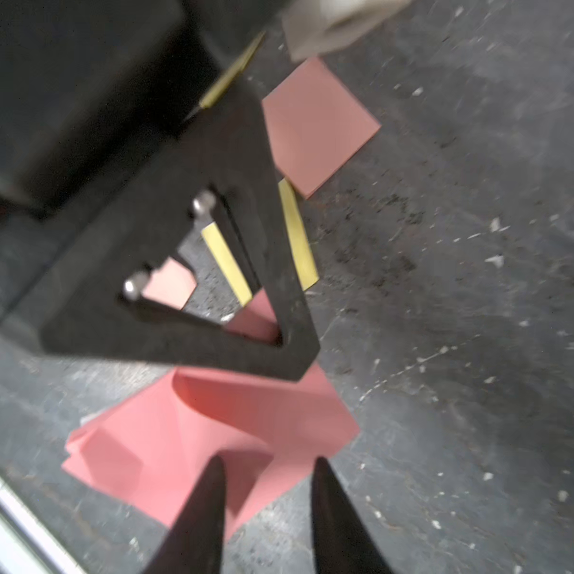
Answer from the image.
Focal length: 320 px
lateral delta fingertips to the thin pink page at (319,122)
Answer in inches.
=> 1.3 in right
The thin pink page at (319,122): still ahead of the fingertips after they advance 15 in in the direction they face? Return a boolean.
=> false
The thin pink page at (319,122): how far above or below the gripper axis, as the wrist camera sees it, in inches?
=> 3.3 in up
